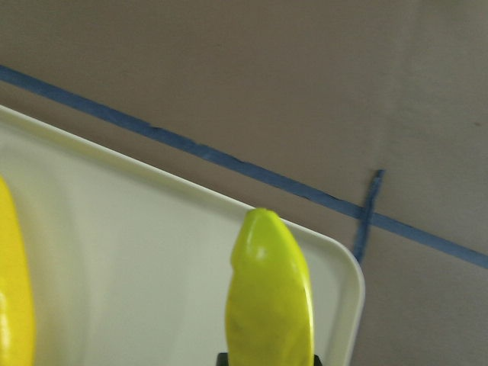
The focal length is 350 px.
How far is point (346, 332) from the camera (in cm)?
26.9
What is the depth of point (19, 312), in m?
0.19
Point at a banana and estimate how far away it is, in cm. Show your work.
Pixel: (268, 310)
Edges: (229, 287), (310, 287)
Apparent size = 310 - 229 = 81 px
Physical size ≈ 3.0 cm
Depth = focal length · physical size / apparent size = 350 · 3.0 / 81 = 13.0 cm
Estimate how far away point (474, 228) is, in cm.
31.8
